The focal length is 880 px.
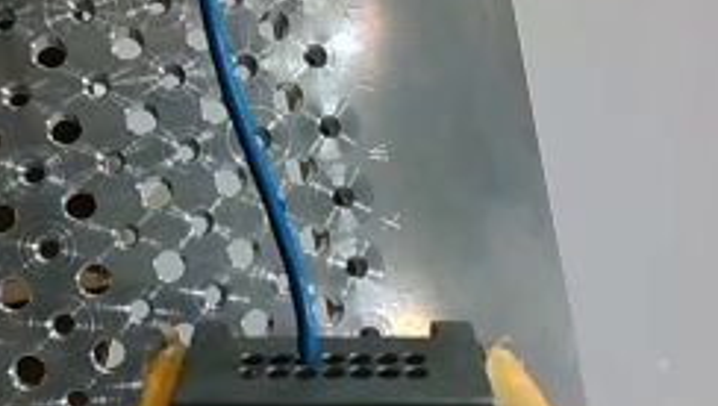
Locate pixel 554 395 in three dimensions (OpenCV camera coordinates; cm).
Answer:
(5.7, 5.6, 25.8)

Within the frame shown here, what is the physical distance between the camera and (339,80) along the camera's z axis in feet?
0.82

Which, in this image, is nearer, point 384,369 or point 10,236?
point 384,369

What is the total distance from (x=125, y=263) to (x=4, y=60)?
0.197 ft

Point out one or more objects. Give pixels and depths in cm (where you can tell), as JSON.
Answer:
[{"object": "blue cable", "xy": [260, 180]}, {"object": "black connector", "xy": [331, 389], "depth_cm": 11.3}]

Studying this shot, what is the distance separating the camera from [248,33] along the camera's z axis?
0.802 ft

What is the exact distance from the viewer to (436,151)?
25.6 cm

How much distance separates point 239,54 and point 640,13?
128mm

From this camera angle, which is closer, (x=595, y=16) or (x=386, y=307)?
(x=386, y=307)

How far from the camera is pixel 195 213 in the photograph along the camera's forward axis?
0.24 metres

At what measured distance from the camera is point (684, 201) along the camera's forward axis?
284mm

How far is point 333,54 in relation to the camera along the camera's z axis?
25.1 cm

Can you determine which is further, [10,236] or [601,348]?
[601,348]

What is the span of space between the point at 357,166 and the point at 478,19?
2.25 inches

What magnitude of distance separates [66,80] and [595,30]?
0.519 feet

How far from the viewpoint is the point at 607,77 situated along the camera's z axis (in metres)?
0.28

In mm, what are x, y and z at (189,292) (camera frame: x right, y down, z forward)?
(-45, 24, 233)

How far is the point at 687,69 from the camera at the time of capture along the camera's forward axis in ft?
0.95
